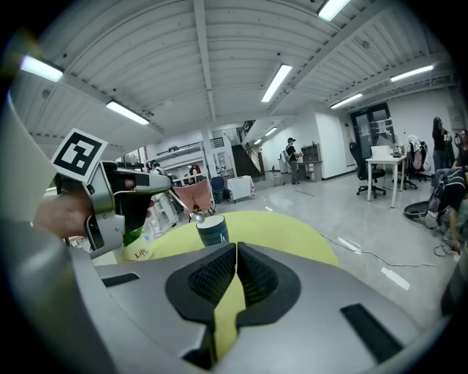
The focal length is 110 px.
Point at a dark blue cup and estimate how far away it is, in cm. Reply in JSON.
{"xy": [213, 233], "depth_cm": 26.0}
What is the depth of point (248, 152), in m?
5.36
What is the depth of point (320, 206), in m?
1.97
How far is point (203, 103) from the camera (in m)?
2.72
